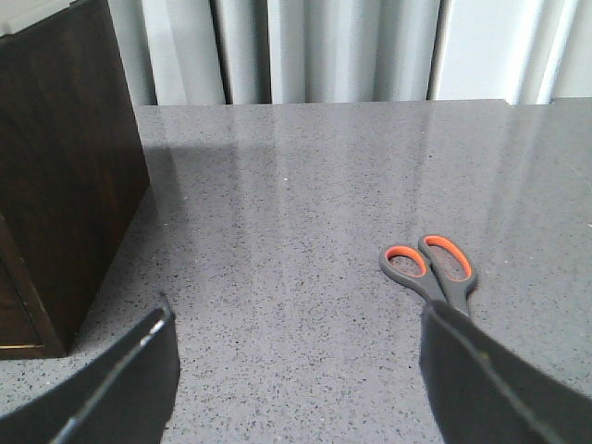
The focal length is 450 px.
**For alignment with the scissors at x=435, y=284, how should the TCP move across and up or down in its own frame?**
Right 4.5 in / down 4.6 in

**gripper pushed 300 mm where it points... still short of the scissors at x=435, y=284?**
No

